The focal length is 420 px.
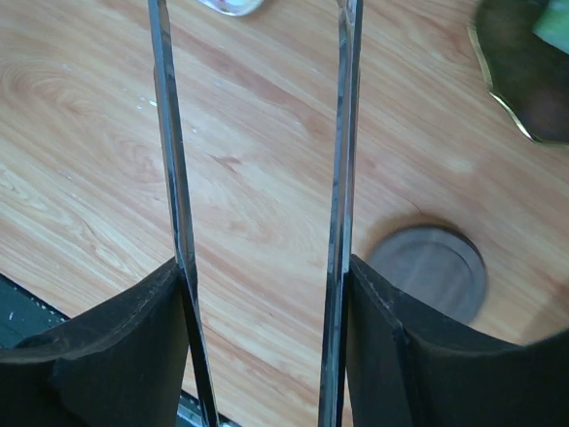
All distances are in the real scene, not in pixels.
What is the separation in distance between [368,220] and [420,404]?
10.67 inches

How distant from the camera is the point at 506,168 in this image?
0.31m

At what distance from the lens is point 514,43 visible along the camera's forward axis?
27.6 centimetres

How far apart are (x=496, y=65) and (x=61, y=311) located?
0.40 m

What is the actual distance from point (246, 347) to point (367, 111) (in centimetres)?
22.1

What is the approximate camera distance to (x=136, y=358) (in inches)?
3.23

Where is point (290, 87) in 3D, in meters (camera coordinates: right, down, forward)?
(0.004, -0.096, 0.316)

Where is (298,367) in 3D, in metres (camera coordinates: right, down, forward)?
(0.011, 0.133, 0.363)

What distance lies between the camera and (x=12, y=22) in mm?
326

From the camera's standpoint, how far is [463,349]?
6.9 centimetres

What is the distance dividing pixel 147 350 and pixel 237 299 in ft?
0.89

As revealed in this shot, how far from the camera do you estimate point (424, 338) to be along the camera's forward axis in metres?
0.07

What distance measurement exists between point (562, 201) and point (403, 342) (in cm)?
30.4

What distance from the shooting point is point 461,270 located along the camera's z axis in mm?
300

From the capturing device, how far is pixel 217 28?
0.31m

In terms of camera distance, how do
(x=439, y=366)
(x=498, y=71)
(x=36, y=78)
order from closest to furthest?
(x=439, y=366) → (x=498, y=71) → (x=36, y=78)

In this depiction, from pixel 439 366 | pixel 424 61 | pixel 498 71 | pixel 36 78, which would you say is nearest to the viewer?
pixel 439 366

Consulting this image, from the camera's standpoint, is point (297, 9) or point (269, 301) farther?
point (269, 301)

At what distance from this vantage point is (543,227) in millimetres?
319

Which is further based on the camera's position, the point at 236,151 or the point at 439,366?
the point at 236,151

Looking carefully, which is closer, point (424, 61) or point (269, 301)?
point (424, 61)

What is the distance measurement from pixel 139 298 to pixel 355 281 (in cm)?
5.6

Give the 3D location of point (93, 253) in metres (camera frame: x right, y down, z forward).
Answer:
(-0.168, 0.035, 0.360)
